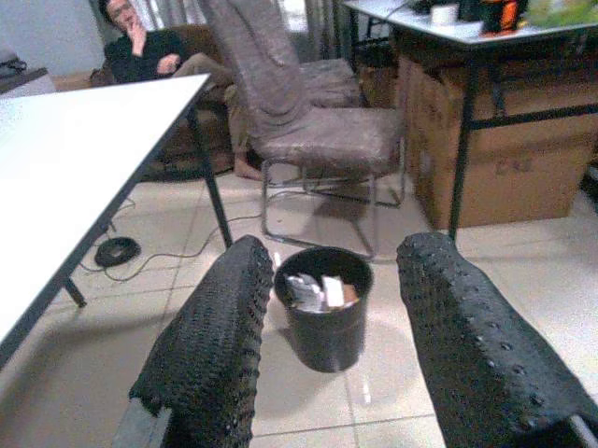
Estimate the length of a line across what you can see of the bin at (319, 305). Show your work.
Physical span ≈ 31.5 cm
Edges: (311, 368), (328, 247)
Apparent span = √((328 − 311)² + (368 − 247)²) = 122 px
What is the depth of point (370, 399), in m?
0.915
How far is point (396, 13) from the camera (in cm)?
145.0
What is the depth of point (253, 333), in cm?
7.3
